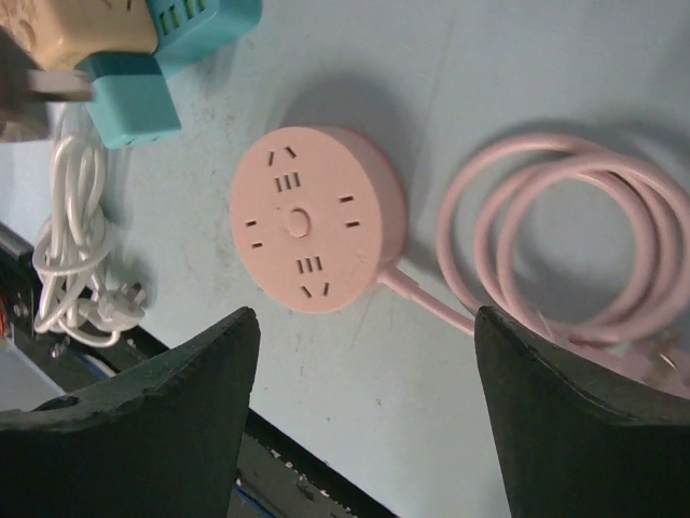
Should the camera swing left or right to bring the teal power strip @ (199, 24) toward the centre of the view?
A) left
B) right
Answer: A
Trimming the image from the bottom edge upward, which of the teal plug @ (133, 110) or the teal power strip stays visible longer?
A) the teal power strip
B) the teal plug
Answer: A
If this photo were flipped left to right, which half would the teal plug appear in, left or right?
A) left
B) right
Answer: B
